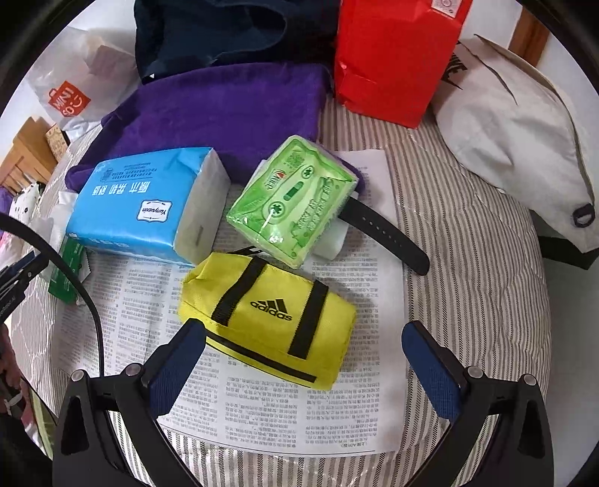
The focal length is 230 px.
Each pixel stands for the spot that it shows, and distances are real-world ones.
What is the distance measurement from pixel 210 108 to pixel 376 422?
389 mm

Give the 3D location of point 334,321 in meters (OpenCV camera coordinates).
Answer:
(0.019, 0.040, 0.134)

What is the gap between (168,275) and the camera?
17.5 cm

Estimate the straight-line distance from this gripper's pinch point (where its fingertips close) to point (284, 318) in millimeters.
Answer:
12

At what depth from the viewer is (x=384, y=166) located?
20.6 cm

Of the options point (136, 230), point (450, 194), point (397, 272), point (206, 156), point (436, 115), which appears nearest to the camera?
point (136, 230)

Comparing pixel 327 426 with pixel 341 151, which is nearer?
pixel 327 426

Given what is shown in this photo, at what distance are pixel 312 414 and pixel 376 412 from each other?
0.155ft

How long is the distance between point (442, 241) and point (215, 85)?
371 millimetres

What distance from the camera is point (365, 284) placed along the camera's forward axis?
172mm

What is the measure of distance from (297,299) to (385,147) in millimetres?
196

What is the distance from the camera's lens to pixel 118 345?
14.7cm

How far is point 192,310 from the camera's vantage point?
124 mm

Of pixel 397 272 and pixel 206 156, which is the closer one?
pixel 206 156

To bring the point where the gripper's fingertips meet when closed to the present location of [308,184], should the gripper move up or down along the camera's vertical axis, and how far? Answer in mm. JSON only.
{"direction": "up", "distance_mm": 78}

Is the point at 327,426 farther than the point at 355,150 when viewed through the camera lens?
No

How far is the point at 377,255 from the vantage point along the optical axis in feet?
0.59

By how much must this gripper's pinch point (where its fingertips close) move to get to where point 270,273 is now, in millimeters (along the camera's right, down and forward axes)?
(-25, -24, 30)

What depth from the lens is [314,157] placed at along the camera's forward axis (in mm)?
141

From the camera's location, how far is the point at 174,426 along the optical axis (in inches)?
4.87

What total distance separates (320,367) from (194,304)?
83 mm

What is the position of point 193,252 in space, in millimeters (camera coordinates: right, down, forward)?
(-79, -2, 151)

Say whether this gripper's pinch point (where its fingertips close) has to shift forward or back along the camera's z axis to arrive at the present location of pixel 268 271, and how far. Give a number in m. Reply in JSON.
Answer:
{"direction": "forward", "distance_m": 0.031}

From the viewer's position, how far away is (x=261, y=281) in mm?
151

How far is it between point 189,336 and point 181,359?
0.040ft

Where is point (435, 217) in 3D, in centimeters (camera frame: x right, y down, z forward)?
(12.8, -3.6, 19.7)

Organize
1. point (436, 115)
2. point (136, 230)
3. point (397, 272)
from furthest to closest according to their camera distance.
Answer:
point (436, 115) > point (397, 272) > point (136, 230)
